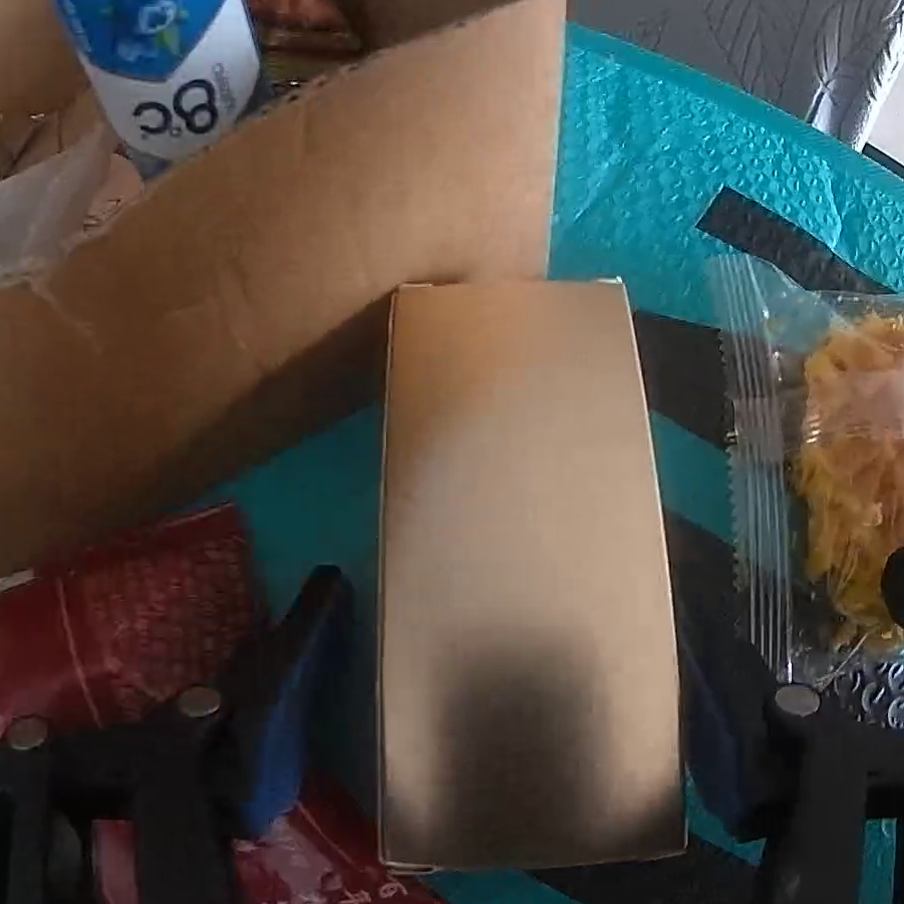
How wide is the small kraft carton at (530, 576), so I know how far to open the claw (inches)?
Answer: 1.8 in
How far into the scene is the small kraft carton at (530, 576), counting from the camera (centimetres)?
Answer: 9.3 cm
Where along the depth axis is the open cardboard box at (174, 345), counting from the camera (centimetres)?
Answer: 8.7 cm
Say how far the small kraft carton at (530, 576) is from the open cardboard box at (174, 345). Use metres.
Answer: 0.067 m
